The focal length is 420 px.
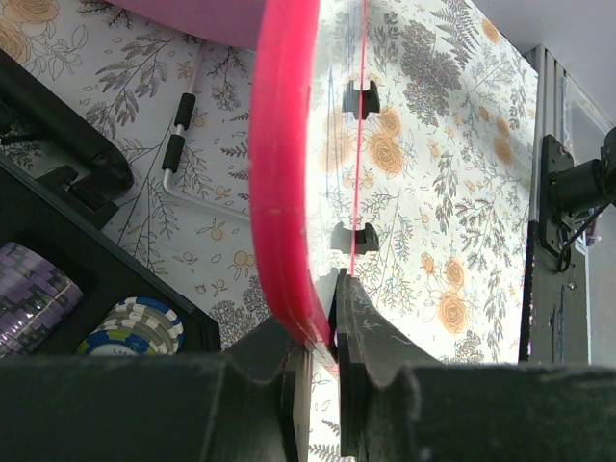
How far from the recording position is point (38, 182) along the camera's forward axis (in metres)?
0.204

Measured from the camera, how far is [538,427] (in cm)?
2.9

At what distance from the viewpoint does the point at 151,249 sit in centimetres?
27.4

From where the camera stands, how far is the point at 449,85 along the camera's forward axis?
51.3cm

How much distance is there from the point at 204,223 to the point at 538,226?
44.0 cm

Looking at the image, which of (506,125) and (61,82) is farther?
(506,125)

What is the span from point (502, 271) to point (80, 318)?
0.422 metres

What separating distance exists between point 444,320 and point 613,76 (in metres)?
0.656

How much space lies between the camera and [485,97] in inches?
21.75

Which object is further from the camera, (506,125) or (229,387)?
(506,125)

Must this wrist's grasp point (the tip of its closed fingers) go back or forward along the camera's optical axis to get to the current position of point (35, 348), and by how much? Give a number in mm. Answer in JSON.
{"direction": "forward", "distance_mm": 36}

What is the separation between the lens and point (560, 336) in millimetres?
482

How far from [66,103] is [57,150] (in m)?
0.043

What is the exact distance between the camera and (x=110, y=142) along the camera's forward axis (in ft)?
0.859

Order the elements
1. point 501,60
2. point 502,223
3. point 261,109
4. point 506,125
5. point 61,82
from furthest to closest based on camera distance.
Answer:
1. point 501,60
2. point 506,125
3. point 502,223
4. point 61,82
5. point 261,109

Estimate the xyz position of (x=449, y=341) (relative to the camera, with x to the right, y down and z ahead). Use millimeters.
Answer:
(136, 106, 387)

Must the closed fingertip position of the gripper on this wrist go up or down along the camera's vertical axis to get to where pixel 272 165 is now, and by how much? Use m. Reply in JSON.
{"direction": "up", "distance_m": 0.030}

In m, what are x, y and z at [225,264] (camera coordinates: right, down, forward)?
(-0.057, 0.024, 0.296)

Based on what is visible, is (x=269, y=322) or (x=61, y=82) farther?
(x=61, y=82)

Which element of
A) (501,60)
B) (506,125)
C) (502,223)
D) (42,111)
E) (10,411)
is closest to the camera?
(10,411)

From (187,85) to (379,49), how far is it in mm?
239

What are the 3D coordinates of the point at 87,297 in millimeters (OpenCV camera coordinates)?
(-105, 32, 203)

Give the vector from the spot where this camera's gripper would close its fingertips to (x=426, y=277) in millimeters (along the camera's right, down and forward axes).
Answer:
(108, 25, 246)

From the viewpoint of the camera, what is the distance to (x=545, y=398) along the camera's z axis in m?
0.031

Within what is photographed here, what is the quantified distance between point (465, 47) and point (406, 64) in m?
0.145

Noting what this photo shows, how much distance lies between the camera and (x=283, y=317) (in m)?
0.077

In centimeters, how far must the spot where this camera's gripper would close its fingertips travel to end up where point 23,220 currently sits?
14.8
